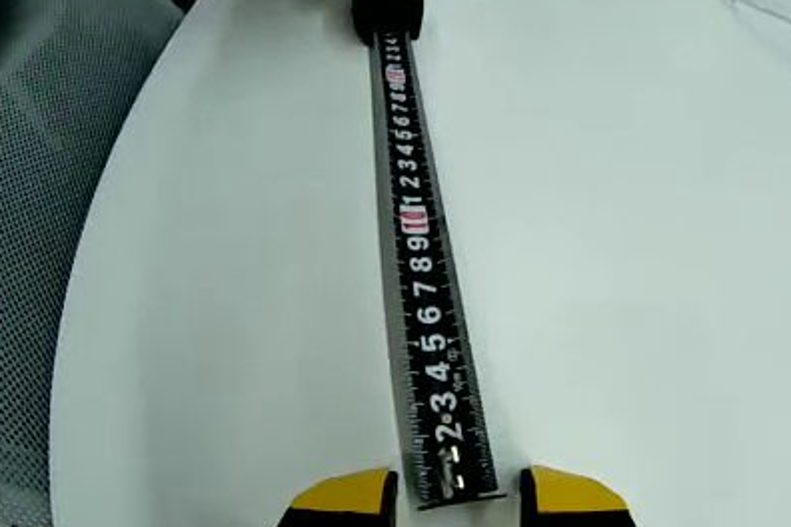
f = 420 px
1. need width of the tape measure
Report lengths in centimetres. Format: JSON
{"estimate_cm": 2.6}
